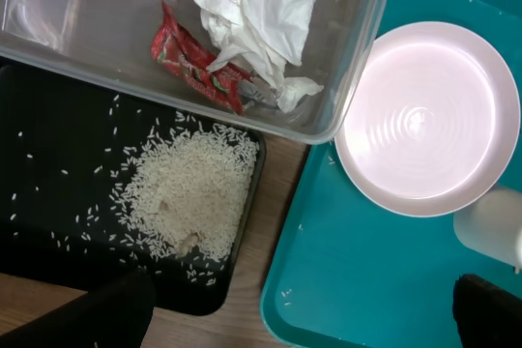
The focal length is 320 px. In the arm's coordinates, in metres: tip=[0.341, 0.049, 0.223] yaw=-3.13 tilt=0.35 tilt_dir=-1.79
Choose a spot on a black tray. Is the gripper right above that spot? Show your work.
Black tray: pixel (51, 106)
Going straight down, the gripper lands at: (285, 182)
Gap right in the image ≈ -0.220 m
Gap up in the image ≈ 0.073 m
Image right, in the arm's axes = (cos(yaw), sin(yaw)) = (cos(-3.13), sin(-3.13)) = (-1.000, -0.012)
Image up, in the arm's axes = (-sin(yaw), cos(yaw)) = (0.012, -1.000)
Move = gap right × image right + gap up × image up = -0.220 × (-1.000, -0.012) + 0.073 × (0.012, -1.000) = (0.221, -0.070) m
Target = tip + move = (0.341, 0.049) + (0.221, -0.070) = (0.562, -0.021) m
Length of the move = √(0.221² + (-0.070)²) = 0.232 m
Lined up (within 0.02 m)? 0.232 ≥ 0.02, so no
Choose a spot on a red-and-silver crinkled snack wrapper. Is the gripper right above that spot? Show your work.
Red-and-silver crinkled snack wrapper: pixel (179, 52)
Going straight down, the gripper lands at: (285, 182)
Gap right in the image ≈ -0.086 m
Gap up in the image ≈ 0.111 m
Image right, in the arm's axes = (cos(yaw), sin(yaw)) = (cos(-3.13), sin(-3.13)) = (-1.000, -0.012)
Image up, in the arm's axes = (-sin(yaw), cos(yaw)) = (0.012, -1.000)
Move = gap right × image right + gap up × image up = -0.086 × (-1.000, -0.012) + 0.111 × (0.012, -1.000) = (0.087, -0.110) m
Target = tip + move = (0.341, 0.049) + (0.087, -0.110) = (0.428, -0.061) m
Length of the move = √(0.087² + (-0.110)²) = 0.140 m
Lined up (within 0.02 m)? 0.140 ≥ 0.02, so no
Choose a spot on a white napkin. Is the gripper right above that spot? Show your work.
White napkin: pixel (258, 28)
Going straight down, the gripper lands at: (285, 182)
Gap right in the image ≈ -0.023 m
Gap up in the image ≈ 0.131 m
Image right, in the arm's axes = (cos(yaw), sin(yaw)) = (cos(-3.13), sin(-3.13)) = (-1.000, -0.012)
Image up, in the arm's axes = (-sin(yaw), cos(yaw)) = (0.012, -1.000)
Move = gap right × image right + gap up × image up = -0.023 × (-1.000, -0.012) + 0.131 × (0.012, -1.000) = (0.025, -0.131) m
Target = tip + move = (0.341, 0.049) + (0.025, -0.131) = (0.366, -0.082) m
Length of the move = √(0.025² + (-0.131)²) = 0.133 m
Lined up (within 0.02 m)? 0.133 ≥ 0.02, so no
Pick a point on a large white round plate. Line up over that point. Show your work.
Large white round plate: pixel (427, 134)
Going straight down, the gripper lands at: (285, 182)
Gap right in the image ≈ 0.145 m
Gap up in the image ≈ 0.050 m
Image right, in the arm's axes = (cos(yaw), sin(yaw)) = (cos(-3.13), sin(-3.13)) = (-1.000, -0.012)
Image up, in the arm's axes = (-sin(yaw), cos(yaw)) = (0.012, -1.000)
Move = gap right × image right + gap up × image up = 0.145 × (-1.000, -0.012) + 0.050 × (0.012, -1.000) = (-0.144, -0.052) m
Target = tip + move = (0.341, 0.049) + (-0.144, -0.052) = (0.197, -0.003) m
Length of the move = √((-0.144)² + (-0.052)²) = 0.153 m
Lined up to begin with (within 0.02 m)? 0.153 ≥ 0.02, so no
